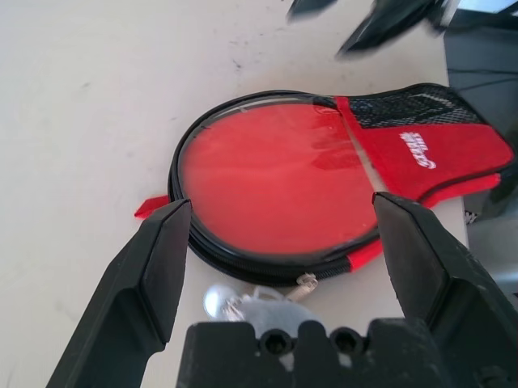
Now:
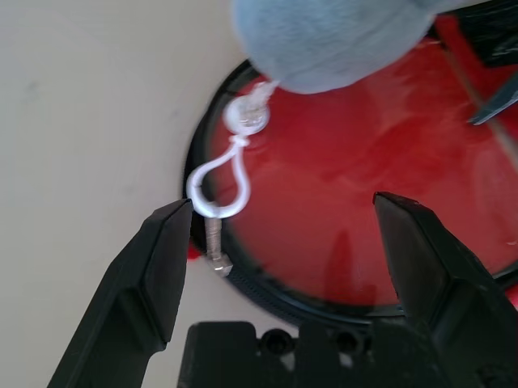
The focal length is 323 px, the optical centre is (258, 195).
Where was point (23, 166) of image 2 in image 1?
[48, 138]
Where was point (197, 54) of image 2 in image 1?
[184, 97]
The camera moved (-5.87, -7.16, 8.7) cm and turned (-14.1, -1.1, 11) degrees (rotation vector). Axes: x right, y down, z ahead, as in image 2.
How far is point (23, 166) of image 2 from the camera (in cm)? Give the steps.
Same point in image 1: (48, 138)
Lens distortion: small
Corrected for the turn = (48, 138) rotated by (14.1, 1.1, -11) degrees = (29, 97)
Disparity in y = 97 - 166 = -69 px
Pixels from centre = 97 - 195 = -98 px
Depth = (focal length * move down - pixels from centre * move ahead) / disparity = (323 * (-7.16) - (-98) * 8.7) / (-69) = (-2312.68 - (-852.6)) / (-69) = -1460.08 / (-69) = 21.2 cm
